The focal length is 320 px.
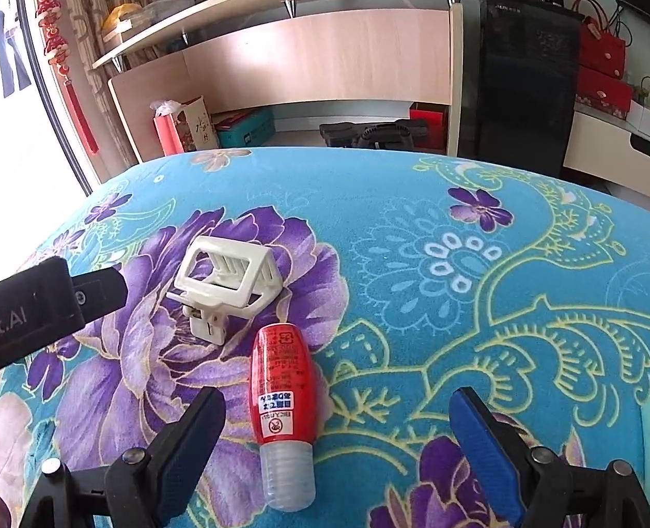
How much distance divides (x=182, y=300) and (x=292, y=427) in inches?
3.17

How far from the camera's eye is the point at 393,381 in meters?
0.122

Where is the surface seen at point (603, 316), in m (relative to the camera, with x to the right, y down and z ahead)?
(0.150, 0.022, 0.120)

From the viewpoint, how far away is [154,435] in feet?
0.376

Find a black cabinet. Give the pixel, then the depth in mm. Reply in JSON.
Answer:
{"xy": [522, 79], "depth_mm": 738}

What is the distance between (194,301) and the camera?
14.0 centimetres

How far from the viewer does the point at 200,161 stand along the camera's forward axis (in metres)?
0.318

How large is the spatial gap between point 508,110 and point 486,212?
949mm

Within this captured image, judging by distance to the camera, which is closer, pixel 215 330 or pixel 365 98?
pixel 215 330

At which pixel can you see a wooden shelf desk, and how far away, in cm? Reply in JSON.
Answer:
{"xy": [295, 53], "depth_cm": 109.4}

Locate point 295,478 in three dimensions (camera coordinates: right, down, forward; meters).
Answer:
(-0.010, 0.069, 0.086)

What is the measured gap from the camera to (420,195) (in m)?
0.206

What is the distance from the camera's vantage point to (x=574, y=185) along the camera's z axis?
20.2 cm

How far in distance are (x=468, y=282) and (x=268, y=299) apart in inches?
4.05

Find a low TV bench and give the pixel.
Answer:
(646, 157)

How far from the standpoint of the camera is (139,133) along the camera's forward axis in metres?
1.091

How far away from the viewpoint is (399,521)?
8.2 centimetres

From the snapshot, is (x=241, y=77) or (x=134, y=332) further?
(x=241, y=77)

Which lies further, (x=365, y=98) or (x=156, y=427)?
(x=365, y=98)

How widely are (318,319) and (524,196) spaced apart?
0.171 metres

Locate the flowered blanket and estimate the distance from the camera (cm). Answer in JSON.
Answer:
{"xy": [439, 312], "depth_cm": 14.1}

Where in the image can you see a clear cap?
(288, 476)

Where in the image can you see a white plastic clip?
(225, 281)
